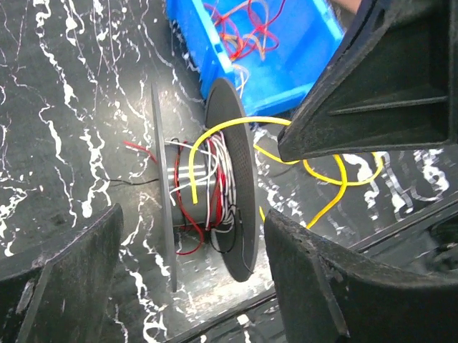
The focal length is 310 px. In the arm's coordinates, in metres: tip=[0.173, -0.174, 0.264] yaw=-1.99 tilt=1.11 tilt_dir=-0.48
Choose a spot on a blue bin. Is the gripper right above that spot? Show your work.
Blue bin: at (285, 71)
Spot straight below the gripper: (175, 228)
Error right in the picture ≈ 0.166 m
Error up in the picture ≈ 0.236 m
Picture right, in the arm's axes = (cos(yaw), sin(yaw)) = (cos(-1.99), sin(-1.99)) = (-0.407, -0.913)
Picture up, in the arm's axes = (-sin(yaw), cos(yaw)) = (0.913, -0.407)
Move = error right × picture right + error up × picture up = 0.166 × (-0.407, -0.913) + 0.236 × (0.913, -0.407) = (0.148, -0.248) m
New position = tip + move = (0.173, -0.174) + (0.148, -0.248) = (0.321, -0.422) m
Distance to move = √(0.148² + (-0.248)²) = 0.289 m
Lined up (within 0.02 m)? 0.289 ≥ 0.02, so no
